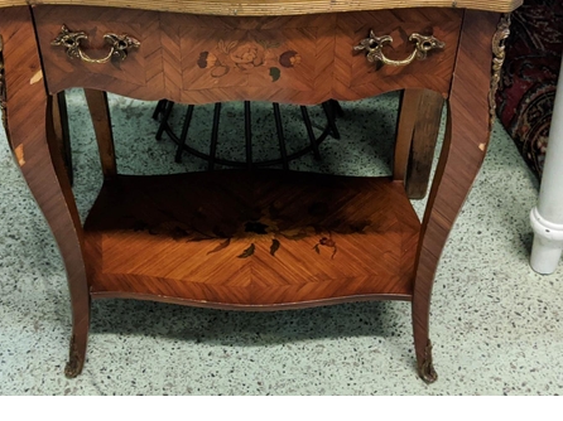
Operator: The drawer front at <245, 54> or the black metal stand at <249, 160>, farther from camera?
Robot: black metal stand
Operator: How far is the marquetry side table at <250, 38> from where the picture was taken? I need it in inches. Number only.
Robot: 49.1
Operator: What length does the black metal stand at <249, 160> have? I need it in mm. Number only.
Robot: 294
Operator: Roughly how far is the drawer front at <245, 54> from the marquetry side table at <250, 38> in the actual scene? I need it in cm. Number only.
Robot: 2.0
